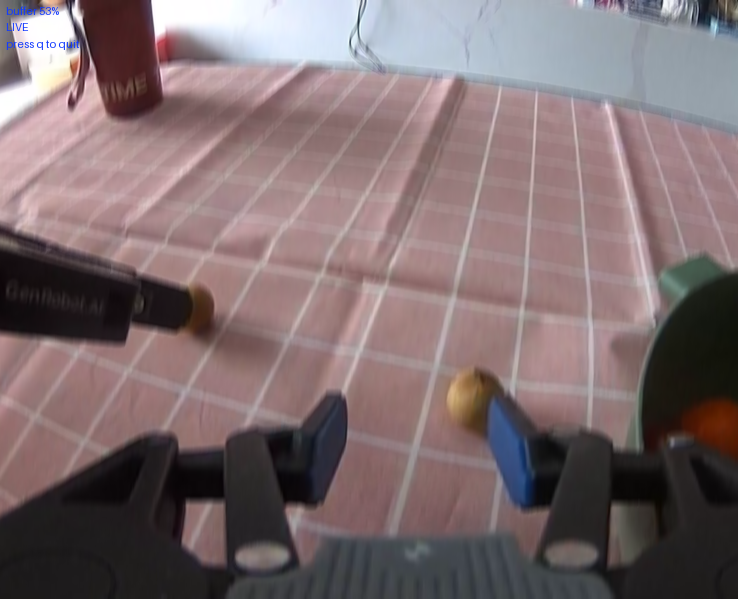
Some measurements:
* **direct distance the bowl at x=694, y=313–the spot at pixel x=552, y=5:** 154.2 cm
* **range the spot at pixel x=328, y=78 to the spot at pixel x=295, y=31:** 129.5 cm
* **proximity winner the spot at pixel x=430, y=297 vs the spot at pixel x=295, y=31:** the spot at pixel x=430, y=297
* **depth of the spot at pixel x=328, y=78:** 53.7 cm
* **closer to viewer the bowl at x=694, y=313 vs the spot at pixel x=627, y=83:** the bowl at x=694, y=313
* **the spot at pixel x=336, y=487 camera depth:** 21.1 cm
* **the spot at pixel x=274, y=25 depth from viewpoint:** 162.5 cm
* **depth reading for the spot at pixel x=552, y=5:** 135.4 cm
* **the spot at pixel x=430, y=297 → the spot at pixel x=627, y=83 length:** 155.9 cm
